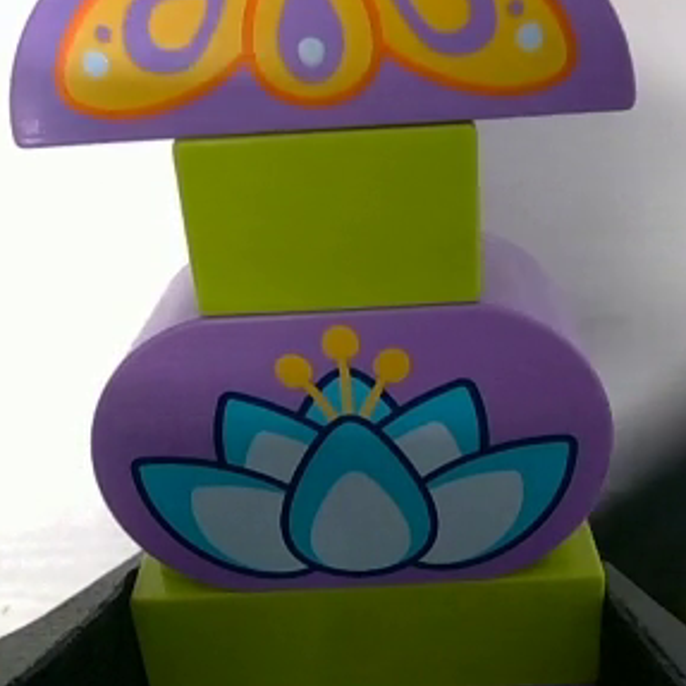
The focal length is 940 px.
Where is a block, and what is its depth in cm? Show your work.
Pixel: (326, 221)
Edges: (186, 229), (480, 212)
Span in the image = √((480 − 186)² + (229 − 212)²) = 294 px
Physical span ≈ 3.3 cm
Depth = focal length × physical span ÷ span in the image = 940 × 3.3 ÷ 294 = 10.6 cm
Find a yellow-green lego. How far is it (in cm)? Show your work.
Pixel: (517, 632)
Edges: (139, 637), (601, 603)
Span in the image = √((601 − 139)² + (637 − 603)²) = 463 px
Physical span ≈ 6.3 cm
Depth = focal length × physical span ÷ span in the image = 940 × 6.3 ÷ 463 = 12.8 cm
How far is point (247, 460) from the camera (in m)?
0.116
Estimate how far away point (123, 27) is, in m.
0.094
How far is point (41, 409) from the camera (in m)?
0.234
